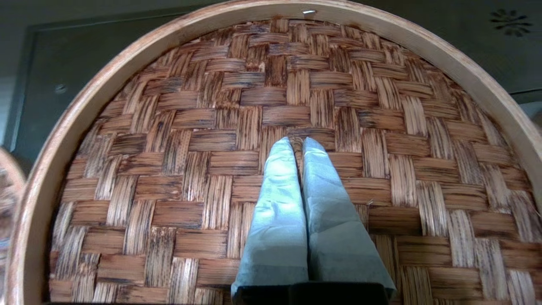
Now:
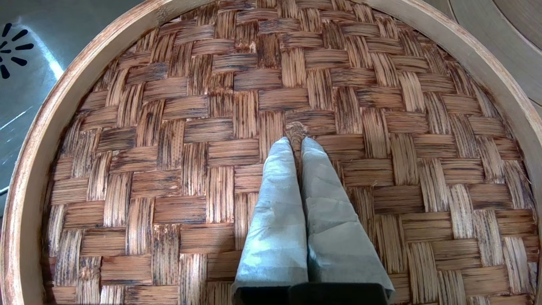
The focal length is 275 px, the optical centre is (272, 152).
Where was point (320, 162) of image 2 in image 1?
moved
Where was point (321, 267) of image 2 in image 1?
on the gripper
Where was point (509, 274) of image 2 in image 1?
out of view
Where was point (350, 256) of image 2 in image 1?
on the gripper
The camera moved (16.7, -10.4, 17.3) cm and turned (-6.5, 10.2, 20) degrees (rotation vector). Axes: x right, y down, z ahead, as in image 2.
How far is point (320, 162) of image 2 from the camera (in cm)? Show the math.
In image 1: it moved, so can't triangulate
Depth by eye ~ 11.5 cm
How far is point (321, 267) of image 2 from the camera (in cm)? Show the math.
In image 1: it moves with the camera, so can't triangulate
Depth by eye ~ 7.7 cm
